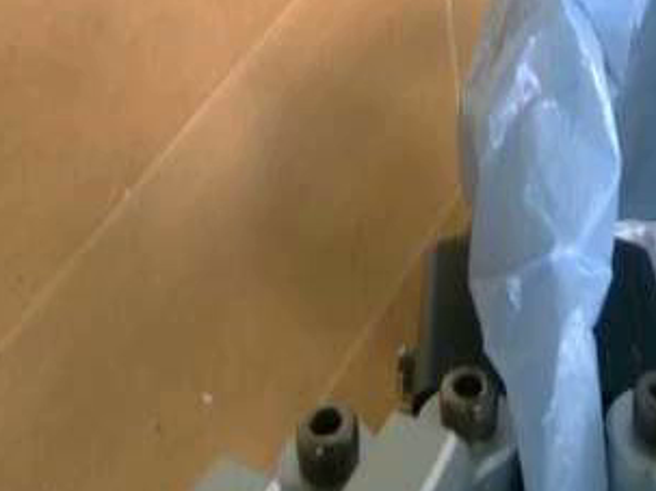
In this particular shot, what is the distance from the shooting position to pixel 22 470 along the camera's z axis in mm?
398

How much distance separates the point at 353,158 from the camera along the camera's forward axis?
0.440 metres

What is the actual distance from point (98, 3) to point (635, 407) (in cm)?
44.6

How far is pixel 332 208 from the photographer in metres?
0.432

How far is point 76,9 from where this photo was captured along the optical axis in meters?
0.471

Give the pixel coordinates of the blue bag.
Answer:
[542, 327]

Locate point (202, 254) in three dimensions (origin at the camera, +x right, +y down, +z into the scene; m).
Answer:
(-0.069, 0.003, 0.427)

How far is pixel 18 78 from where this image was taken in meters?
0.458

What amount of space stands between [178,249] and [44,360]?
8.0 centimetres

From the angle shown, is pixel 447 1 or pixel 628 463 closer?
pixel 628 463

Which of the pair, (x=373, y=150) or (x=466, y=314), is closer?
(x=466, y=314)

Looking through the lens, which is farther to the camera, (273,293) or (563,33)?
(273,293)

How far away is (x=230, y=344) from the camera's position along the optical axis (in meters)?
0.412

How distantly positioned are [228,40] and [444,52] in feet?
0.453

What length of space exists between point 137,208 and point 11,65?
0.341 ft

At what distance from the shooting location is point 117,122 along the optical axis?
45.0 centimetres

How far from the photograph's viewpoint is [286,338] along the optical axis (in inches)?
16.23

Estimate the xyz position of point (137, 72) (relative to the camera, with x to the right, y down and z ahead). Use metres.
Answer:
(-0.113, -0.080, 0.458)
